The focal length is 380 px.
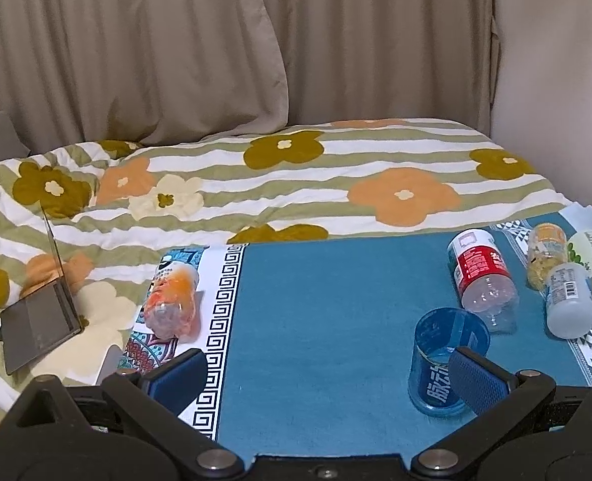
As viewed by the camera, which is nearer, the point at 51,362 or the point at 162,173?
the point at 51,362

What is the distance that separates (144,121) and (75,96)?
1.140 feet

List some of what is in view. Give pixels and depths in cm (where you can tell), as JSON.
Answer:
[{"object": "flowered quilt", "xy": [284, 179], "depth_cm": 106.6}, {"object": "laptop", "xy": [41, 314], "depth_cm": 72.7}, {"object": "teal cloth", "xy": [326, 310], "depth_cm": 42.8}, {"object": "orange bottle", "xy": [172, 302], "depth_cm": 38.7}, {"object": "clear blue cup", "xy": [445, 360]}]

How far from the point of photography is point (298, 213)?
92.8cm

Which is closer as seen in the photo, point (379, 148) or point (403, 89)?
point (379, 148)

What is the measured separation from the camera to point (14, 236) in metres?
0.884

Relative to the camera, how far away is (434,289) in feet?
1.421

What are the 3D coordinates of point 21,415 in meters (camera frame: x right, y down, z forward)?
(-0.071, 0.042, 0.068)

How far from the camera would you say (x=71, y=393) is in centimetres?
8.5

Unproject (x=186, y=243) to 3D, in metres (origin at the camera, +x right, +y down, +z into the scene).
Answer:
(-0.265, 0.005, 0.885)

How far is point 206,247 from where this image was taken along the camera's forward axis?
549 millimetres

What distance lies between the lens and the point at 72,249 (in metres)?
0.932

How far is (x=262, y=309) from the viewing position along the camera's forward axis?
43.9 cm

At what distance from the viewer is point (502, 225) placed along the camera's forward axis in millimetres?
545

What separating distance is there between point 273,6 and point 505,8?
34.85 inches

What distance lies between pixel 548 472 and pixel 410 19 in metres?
1.587

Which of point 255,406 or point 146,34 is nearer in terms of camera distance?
point 255,406

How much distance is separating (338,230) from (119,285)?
20.67 inches
